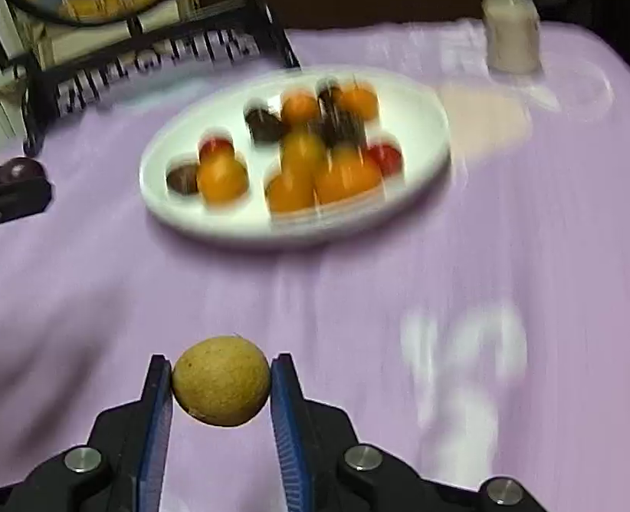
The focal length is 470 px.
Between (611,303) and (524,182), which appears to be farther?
(524,182)

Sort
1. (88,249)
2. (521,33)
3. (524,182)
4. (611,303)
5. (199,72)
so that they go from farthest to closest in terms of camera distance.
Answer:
(199,72) → (521,33) → (88,249) → (524,182) → (611,303)

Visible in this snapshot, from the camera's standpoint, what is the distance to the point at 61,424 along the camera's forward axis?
229 mm

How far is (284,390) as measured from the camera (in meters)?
0.105

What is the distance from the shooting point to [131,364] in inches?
10.23

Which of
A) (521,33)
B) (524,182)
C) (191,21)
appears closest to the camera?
(524,182)

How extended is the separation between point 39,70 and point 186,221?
17.69 inches

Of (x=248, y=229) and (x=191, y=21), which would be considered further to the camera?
(x=191, y=21)

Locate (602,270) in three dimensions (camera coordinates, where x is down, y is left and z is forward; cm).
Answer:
(0.9, -17.7, 25.0)

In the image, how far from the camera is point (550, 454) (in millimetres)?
180

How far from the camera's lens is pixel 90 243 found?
36.0 centimetres

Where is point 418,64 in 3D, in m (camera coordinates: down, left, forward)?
(-0.232, -0.134, 0.539)

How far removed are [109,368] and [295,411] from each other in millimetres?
204

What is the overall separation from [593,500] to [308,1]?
1276mm

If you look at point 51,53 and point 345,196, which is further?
point 51,53

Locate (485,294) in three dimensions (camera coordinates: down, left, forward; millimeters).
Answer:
(22, -98, 257)

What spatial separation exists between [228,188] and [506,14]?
354mm

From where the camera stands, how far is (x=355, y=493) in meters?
0.076

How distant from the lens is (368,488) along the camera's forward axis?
0.075m

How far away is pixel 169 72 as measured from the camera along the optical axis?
61.2 cm

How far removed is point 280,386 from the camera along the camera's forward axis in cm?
10.8

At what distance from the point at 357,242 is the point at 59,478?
0.853 ft

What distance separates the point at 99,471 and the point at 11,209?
6.50 inches
